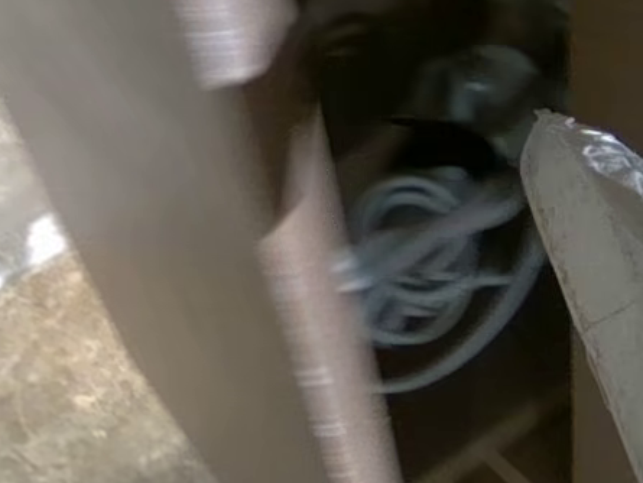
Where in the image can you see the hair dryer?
[465, 101]

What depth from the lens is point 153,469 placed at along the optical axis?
631 mm

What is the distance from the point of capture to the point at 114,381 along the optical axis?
68.1 centimetres

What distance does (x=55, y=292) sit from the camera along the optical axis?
0.73 meters

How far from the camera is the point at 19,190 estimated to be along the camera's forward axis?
0.71 meters
